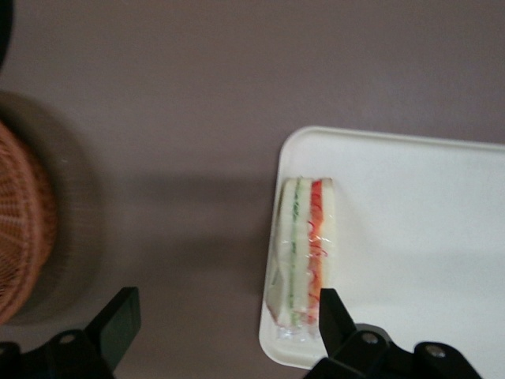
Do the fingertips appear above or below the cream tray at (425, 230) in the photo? below
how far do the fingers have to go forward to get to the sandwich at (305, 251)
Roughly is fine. 104 mm
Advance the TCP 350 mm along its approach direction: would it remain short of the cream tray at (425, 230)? no
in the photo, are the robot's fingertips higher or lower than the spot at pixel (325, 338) higher
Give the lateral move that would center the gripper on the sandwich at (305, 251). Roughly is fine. 58 mm right
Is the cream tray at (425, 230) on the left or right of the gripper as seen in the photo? right
